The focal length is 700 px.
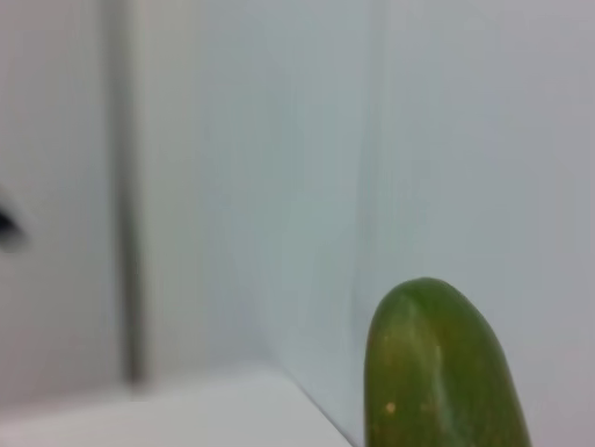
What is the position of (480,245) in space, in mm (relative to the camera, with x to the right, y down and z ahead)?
(119, 14, 459)

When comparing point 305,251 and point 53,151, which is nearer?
point 305,251

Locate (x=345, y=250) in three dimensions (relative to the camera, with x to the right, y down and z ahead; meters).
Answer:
(0.041, 0.023, 0.607)

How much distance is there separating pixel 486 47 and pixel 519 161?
0.237 feet

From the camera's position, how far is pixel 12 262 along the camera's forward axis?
4.340 ft

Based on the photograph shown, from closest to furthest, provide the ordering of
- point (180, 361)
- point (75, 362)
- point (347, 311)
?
point (347, 311), point (180, 361), point (75, 362)

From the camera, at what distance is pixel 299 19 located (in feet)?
2.020

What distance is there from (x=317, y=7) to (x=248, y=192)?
248 millimetres

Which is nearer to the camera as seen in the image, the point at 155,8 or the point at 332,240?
the point at 332,240

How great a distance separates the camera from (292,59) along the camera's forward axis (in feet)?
2.096

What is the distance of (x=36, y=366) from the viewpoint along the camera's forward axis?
1423 millimetres

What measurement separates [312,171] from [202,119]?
0.958 feet

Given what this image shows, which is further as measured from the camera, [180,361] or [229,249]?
[180,361]

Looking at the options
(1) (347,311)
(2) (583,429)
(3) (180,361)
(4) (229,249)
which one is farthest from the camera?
(3) (180,361)

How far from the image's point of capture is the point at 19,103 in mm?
1269

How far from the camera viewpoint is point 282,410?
716mm

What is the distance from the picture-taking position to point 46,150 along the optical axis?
4.279 ft

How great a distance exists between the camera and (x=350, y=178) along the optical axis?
582 mm

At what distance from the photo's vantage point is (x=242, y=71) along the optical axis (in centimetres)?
74.1

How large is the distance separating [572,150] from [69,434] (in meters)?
0.566

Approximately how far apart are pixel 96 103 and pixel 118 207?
0.198m

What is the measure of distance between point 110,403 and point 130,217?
24.52 inches

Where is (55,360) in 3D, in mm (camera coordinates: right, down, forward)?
(-495, 280, 1432)
